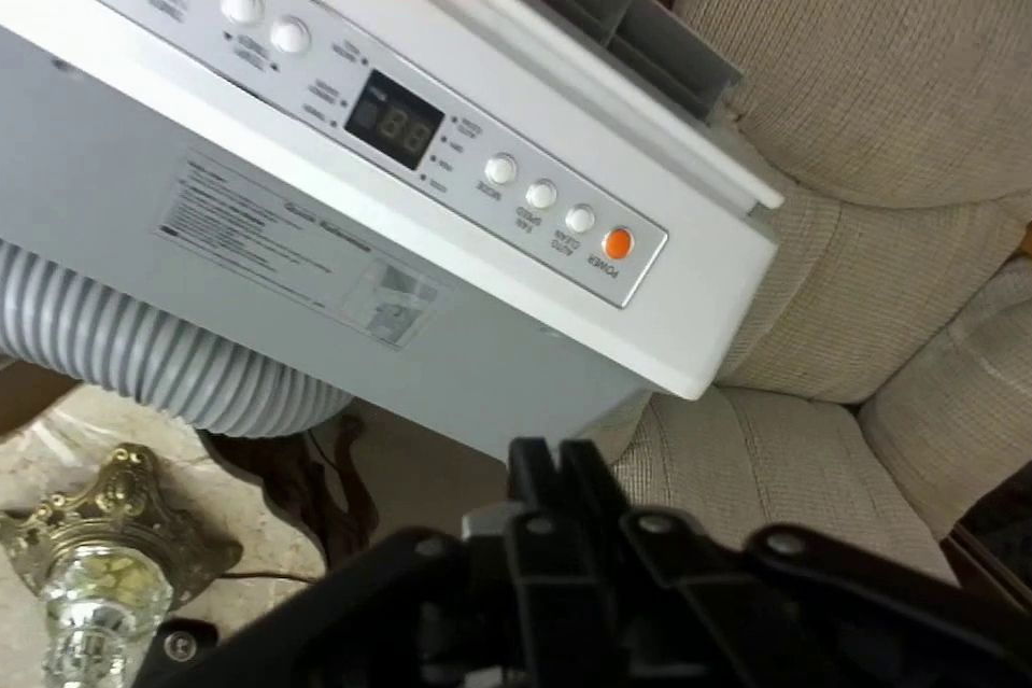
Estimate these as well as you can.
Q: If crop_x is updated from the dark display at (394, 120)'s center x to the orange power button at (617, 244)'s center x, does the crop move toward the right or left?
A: Right.
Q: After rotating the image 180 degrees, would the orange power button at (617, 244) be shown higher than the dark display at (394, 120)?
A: Yes.
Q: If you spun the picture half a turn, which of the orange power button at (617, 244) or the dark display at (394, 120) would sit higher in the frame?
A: The orange power button.
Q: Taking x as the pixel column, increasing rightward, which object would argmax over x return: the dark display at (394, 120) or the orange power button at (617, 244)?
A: The orange power button.
